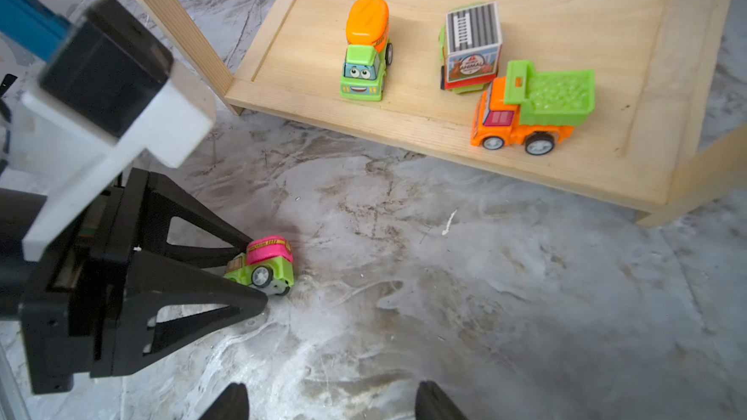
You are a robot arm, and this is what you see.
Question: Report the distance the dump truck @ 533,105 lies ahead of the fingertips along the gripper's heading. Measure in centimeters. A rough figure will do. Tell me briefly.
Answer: 9 cm more.

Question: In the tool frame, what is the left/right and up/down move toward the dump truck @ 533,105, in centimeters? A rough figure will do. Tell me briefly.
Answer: Roughly 10 cm right and 8 cm up.

